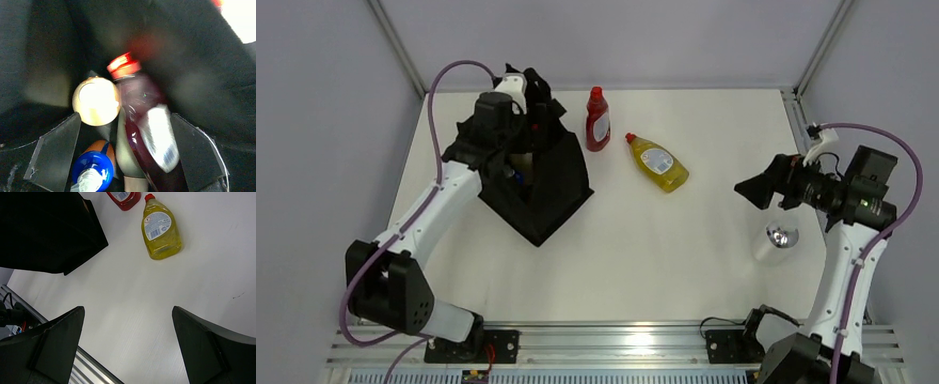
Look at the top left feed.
farther from camera (point (189, 140) vs point (237, 161)):
point (189, 140)
camera range to point (188, 185) (millimetres):
111
range to point (190, 142) (millimetres):
107
depth reading for point (63, 155) (millimetres):
109
point (208, 140) camera depth (millimetres):
84
point (46, 178) distance to camera (millimetres):
87
point (189, 140) → point (237, 161) length (millimetres):
47
